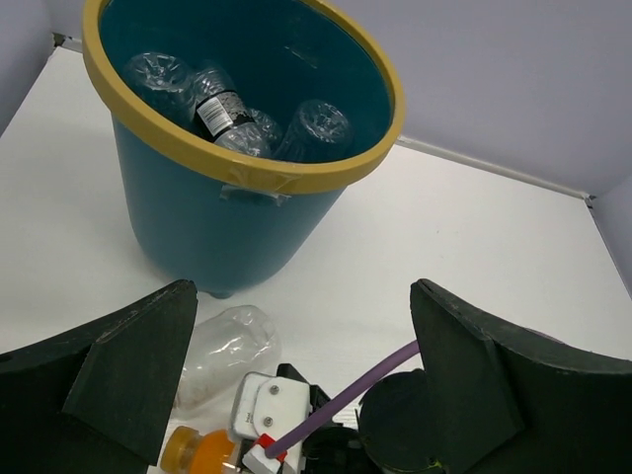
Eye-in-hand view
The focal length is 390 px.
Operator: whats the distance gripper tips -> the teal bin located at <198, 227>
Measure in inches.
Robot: 8 inches
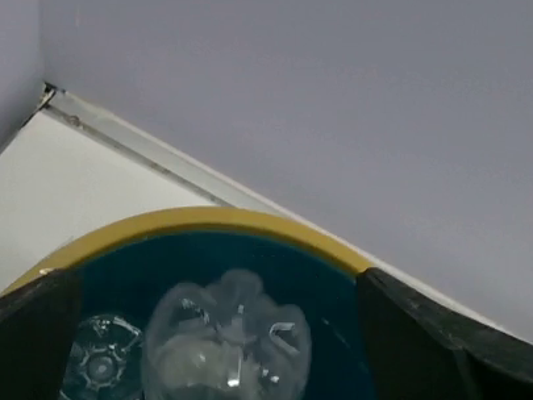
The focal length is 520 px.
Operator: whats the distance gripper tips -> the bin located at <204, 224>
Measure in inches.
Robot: 4 inches
